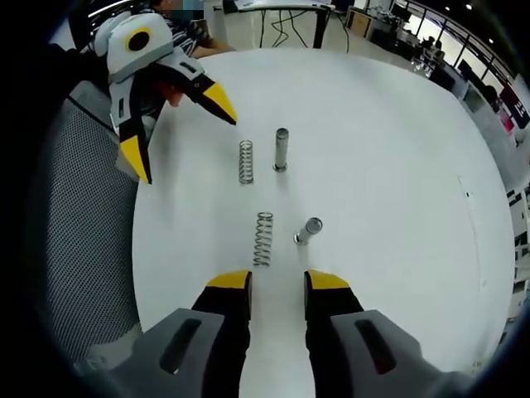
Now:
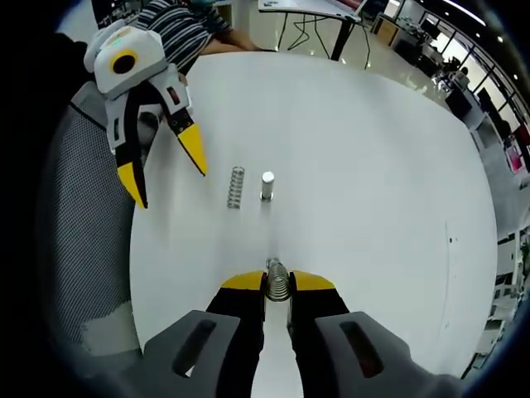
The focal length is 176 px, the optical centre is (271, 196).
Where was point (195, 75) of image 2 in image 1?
hidden
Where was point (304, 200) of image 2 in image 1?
[320, 167]
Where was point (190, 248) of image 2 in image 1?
[199, 233]
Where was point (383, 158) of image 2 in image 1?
[387, 126]
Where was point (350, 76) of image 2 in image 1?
[339, 61]
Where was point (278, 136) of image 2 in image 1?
[282, 112]
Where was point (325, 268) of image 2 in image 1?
[357, 235]
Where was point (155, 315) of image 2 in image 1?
hidden
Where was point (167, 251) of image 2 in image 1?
[173, 241]
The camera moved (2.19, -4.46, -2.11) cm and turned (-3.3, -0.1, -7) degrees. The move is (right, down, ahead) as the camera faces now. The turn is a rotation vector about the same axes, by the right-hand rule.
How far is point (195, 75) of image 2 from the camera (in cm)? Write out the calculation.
Same point in image 1: hidden, so can't triangulate
Depth ≈ 30.9 cm
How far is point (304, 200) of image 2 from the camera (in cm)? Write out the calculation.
Same point in image 1: (320, 167)
Lens distortion: small
Corrected for the turn = (320, 167) rotated by (3.3, 0.1, 7) degrees = (325, 163)
Shift in y = 163 − 200 = -37 px
Pixels from centre = 163 − 196 = -33 px
Depth = (focal length × move down − pixels from centre × move ahead) ÷ shift = (176 × (-4.46) − (-33) × (-2.11)) ÷ (-37) = (-784.96 − 69.63) ÷ (-37) = -854.59 ÷ (-37) = 23.1 cm
